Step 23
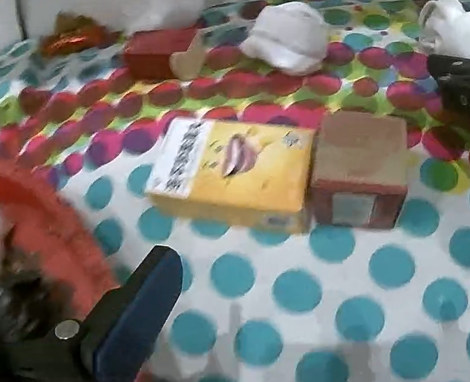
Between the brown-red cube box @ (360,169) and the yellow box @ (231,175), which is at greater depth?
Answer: yellow box
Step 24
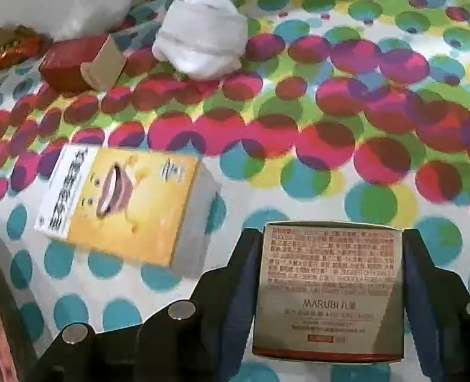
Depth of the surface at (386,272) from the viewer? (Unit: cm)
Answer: 10.1
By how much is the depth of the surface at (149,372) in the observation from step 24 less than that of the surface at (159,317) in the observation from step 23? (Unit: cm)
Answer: 3.7
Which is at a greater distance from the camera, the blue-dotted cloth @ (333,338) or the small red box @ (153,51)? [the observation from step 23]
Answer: small red box
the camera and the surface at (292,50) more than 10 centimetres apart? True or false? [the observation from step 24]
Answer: True
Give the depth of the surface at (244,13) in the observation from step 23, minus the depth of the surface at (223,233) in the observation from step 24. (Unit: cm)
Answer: 13.2
